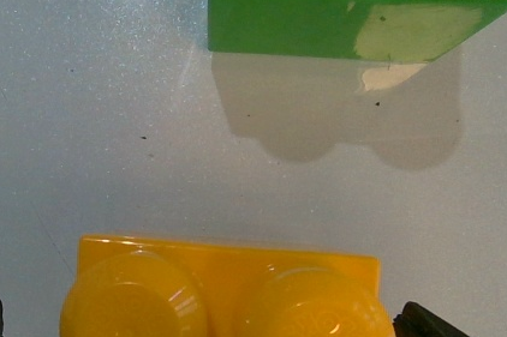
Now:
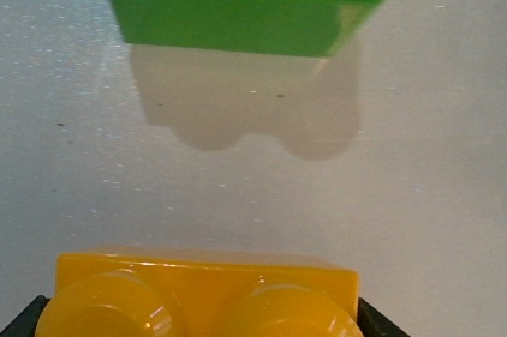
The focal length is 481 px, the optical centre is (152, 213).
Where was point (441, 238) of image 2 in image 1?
out of view
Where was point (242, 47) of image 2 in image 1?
[335, 53]
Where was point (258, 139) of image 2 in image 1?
[350, 150]
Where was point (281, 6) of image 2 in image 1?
[396, 11]
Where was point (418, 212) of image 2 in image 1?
out of view
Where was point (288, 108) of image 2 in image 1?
[383, 117]
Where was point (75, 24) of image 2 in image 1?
[153, 31]
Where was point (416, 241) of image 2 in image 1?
out of view
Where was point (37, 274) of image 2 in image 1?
hidden
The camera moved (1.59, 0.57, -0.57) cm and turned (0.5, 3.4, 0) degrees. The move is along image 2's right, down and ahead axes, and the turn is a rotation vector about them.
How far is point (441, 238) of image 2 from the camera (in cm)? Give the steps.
Match in image 1: out of view, so can't triangulate
Estimated depth ≈ 14.0 cm
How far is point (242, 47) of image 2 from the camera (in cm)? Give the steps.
Match in image 1: (335, 53)
Lens distortion: small
Corrected for the turn = (335, 53) rotated by (-0.5, -3.4, 0) degrees = (303, 61)
Shift in x = 303 - 242 = 61 px
Pixels from centre = 303 - 152 = 151 px
Depth = (focal length * move right - pixels from centre * move ahead) / shift = (481 * 1.59 - 151 * (-0.57)) / 61 = (764.79 - (-86.07)) / 61 = 850.86 / 61 = 13.9 cm
